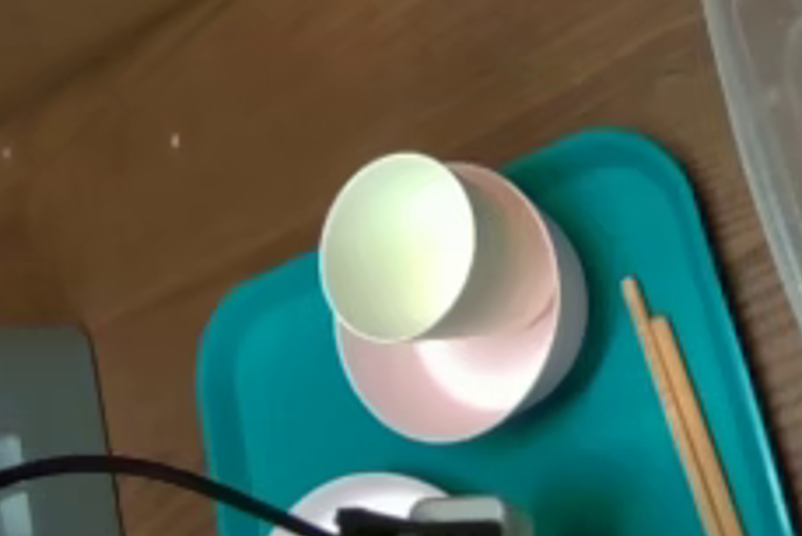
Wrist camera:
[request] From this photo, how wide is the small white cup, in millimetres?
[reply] Looks like 93 millimeters.
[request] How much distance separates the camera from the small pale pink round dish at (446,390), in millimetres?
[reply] I'd say 492 millimeters.
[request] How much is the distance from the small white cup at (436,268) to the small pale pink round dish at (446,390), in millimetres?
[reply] ~69 millimeters
